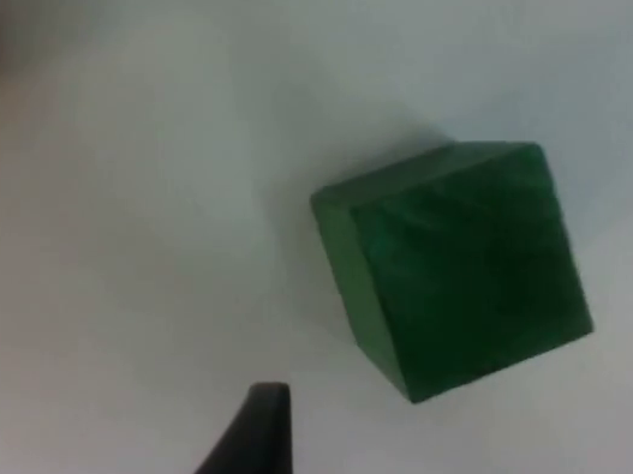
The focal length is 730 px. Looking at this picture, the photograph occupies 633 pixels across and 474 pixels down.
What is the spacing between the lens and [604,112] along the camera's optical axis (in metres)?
0.23

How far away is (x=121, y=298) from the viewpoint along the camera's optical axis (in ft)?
0.68

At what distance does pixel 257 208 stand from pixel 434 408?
8.2 centimetres

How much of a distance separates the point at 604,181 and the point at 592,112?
0.072 feet

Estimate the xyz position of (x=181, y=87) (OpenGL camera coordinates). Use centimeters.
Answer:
(-3.7, 4.2, -20.5)

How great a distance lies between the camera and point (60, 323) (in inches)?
7.98

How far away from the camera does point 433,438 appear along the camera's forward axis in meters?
0.23

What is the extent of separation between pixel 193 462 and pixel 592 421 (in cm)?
12.6

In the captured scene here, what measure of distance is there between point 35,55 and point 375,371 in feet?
0.43

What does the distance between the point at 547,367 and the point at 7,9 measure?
18.8cm

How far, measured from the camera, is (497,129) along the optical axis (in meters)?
0.22

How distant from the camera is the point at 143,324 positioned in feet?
0.68

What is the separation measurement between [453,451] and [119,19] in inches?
6.32

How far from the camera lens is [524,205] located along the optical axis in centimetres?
17.3

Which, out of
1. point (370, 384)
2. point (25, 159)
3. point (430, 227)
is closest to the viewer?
point (430, 227)

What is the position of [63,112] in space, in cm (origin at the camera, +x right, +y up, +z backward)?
(-6.8, 3.4, -19.9)

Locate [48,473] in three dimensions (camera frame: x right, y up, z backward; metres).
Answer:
(-0.074, -0.065, -0.205)

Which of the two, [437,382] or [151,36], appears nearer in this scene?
[437,382]

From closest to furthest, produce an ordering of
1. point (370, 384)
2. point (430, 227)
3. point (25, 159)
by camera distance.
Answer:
point (430, 227), point (25, 159), point (370, 384)

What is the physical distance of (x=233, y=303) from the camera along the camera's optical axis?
0.21m

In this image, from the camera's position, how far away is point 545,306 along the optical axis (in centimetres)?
17.5

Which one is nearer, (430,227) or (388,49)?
(430,227)
